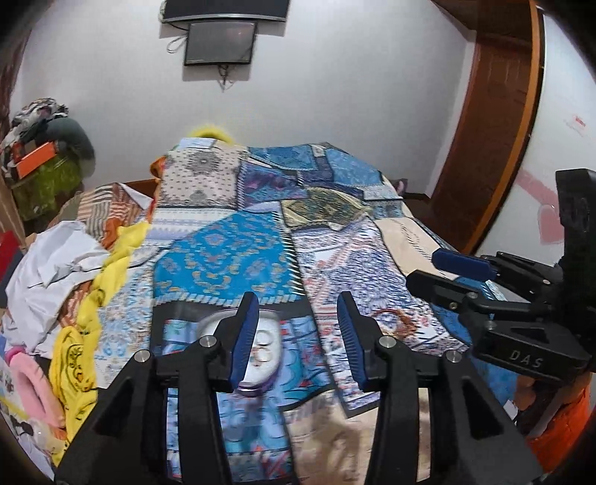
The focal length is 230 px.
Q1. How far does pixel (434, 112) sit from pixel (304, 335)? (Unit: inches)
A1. about 84.8 inches

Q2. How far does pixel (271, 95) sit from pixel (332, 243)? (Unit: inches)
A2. about 48.9 inches

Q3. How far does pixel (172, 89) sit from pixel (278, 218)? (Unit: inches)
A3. about 47.9 inches

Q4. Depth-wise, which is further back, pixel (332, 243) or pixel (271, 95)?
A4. pixel (271, 95)

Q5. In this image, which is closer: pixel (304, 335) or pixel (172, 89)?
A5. pixel (304, 335)

